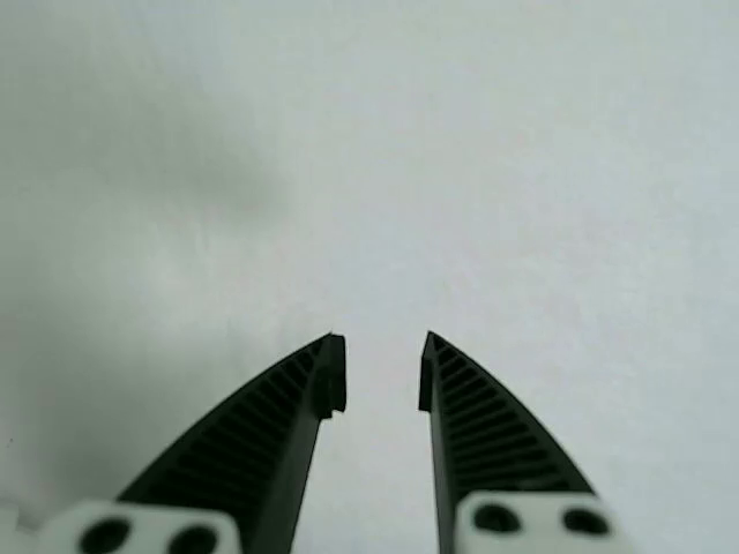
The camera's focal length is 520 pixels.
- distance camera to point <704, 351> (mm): 197
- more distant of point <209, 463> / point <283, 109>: point <283, 109>
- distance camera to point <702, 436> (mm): 212
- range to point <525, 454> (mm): 89
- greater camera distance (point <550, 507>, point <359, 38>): point <359, 38>
